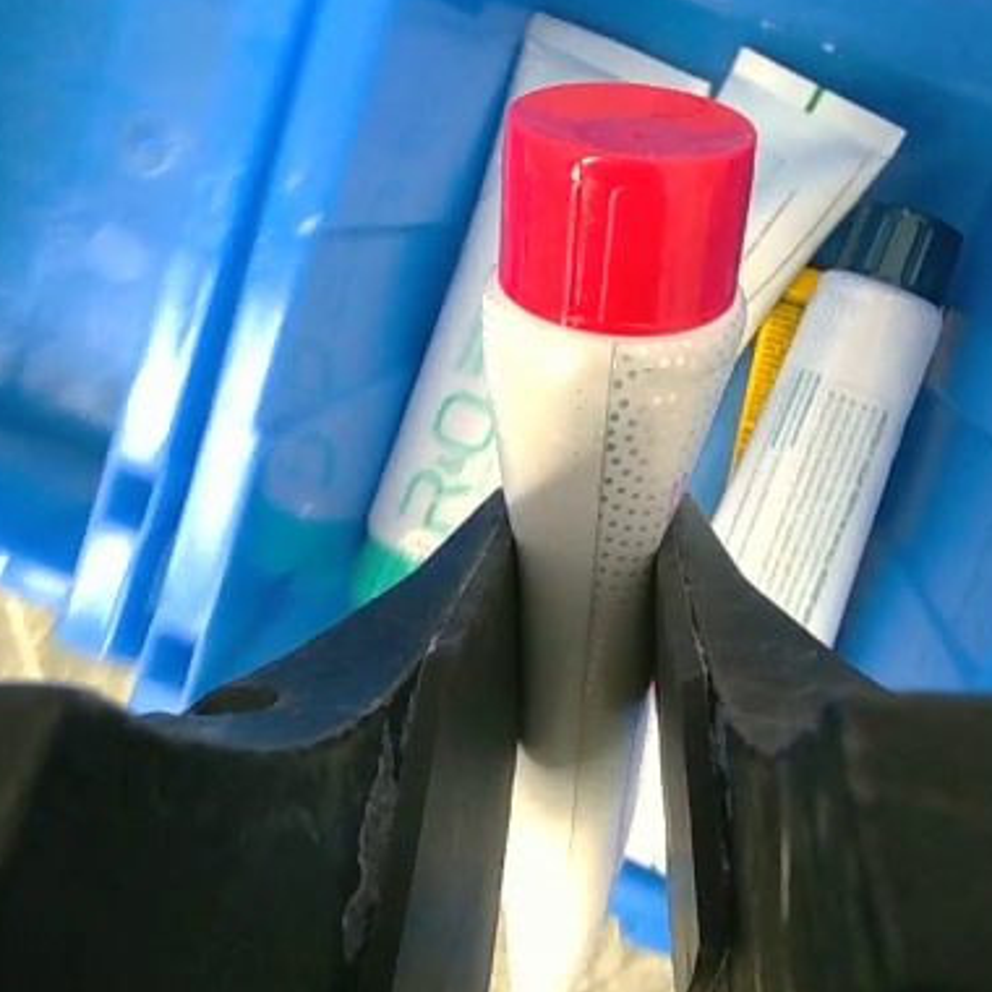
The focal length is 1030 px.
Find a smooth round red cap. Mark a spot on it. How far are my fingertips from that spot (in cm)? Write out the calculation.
Where the fingertips would meet: at (590, 511), depth ≈ 14.9 cm
Smooth round red cap: at (627, 178), depth ≈ 9.3 cm
Forward = object depth − fingertip depth = 9.3 − 14.9 = -5.6 cm
Right of the fingertips ≈ 0.5 cm
Down from the fingertips ≈ -3.7 cm
Distance = √(forward² + right² + down²) = √((-5.6)² + 0.5² + (-3.7)²) = 6.7 cm
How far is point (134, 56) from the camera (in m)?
0.274
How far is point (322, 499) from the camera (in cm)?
22.6
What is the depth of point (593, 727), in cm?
13.1
